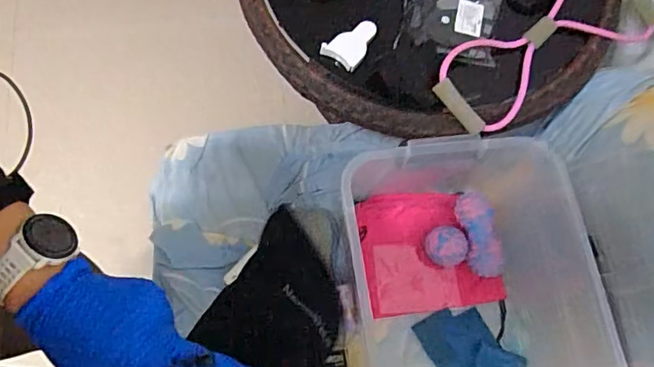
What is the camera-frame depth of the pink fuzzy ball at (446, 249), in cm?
90.8
